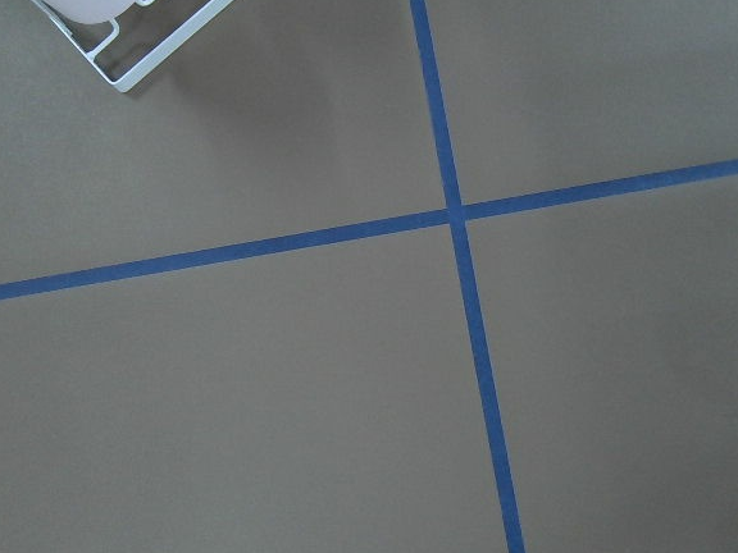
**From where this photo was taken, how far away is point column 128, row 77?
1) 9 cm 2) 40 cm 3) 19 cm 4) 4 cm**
2)

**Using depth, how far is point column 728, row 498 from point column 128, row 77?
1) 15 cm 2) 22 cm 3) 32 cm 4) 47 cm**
4)

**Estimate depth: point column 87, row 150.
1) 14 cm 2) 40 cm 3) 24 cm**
2)

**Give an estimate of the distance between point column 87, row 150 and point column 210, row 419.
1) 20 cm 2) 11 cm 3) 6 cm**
1)

